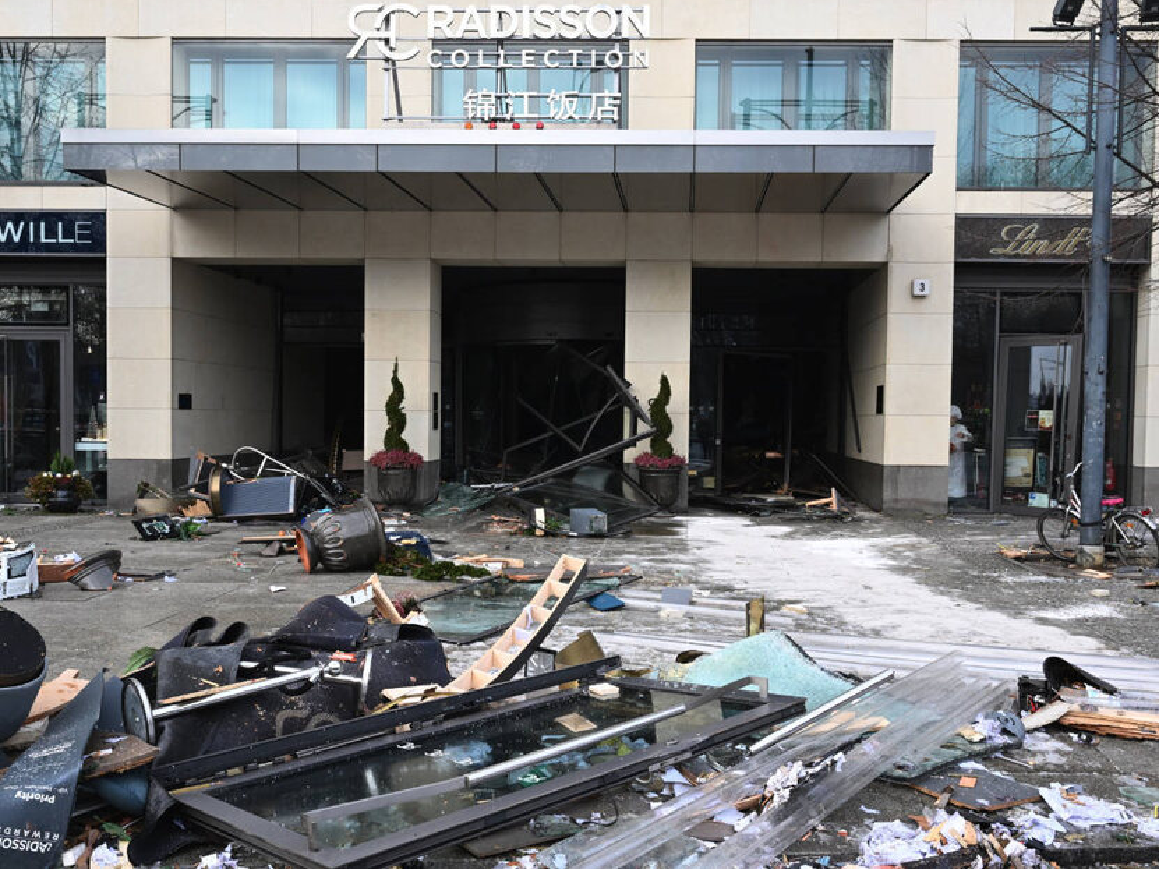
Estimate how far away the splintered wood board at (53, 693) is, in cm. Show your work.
Opposite edges: (25, 722), (80, 675)
Real size ≈ 37.9 cm
Apparent size = √((80 - 25)² + (722 - 675)²) = 72 px
Focal length ≈ 970 px
Distance = focal length · real size / apparent size = 970 · 37.9 / 72 = 510.6 cm
